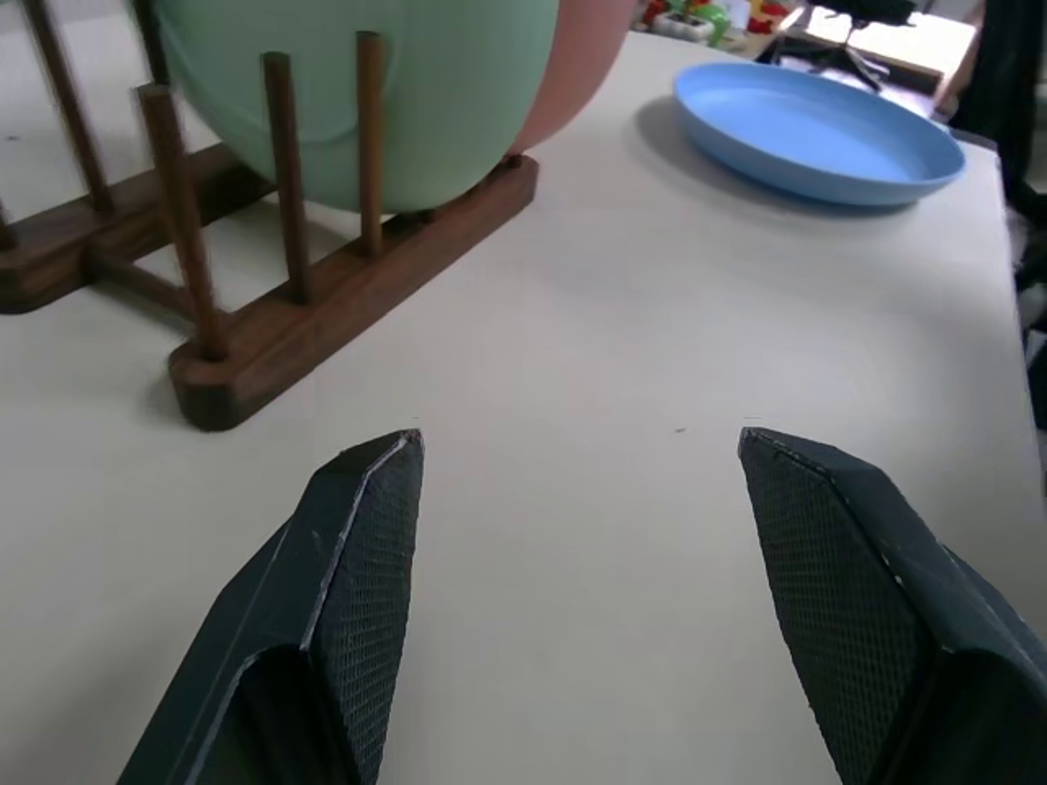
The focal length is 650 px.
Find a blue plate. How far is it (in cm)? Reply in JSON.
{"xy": [815, 138], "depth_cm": 46.6}
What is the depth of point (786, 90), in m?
0.514
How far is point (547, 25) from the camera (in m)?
0.205
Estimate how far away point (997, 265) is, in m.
0.371
